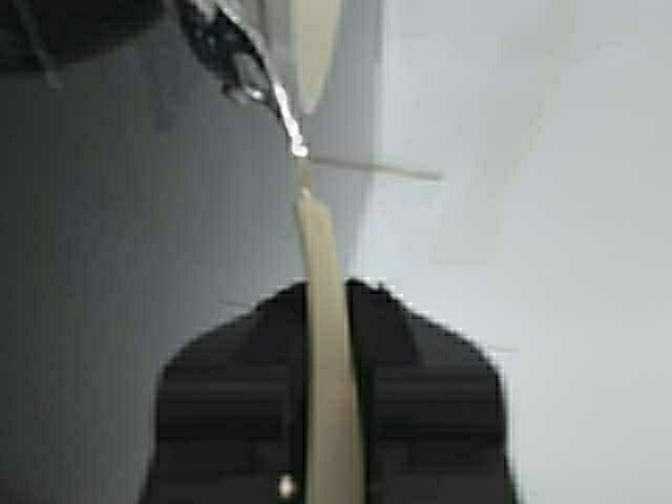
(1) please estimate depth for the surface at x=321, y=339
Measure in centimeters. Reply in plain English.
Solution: From the lens, the surface at x=321, y=339 is about 10.2 cm away.
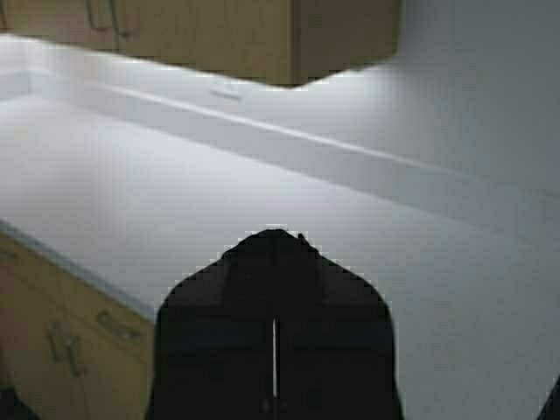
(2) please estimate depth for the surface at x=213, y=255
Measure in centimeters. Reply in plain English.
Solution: From the lens, the surface at x=213, y=255 is about 107.5 cm away.
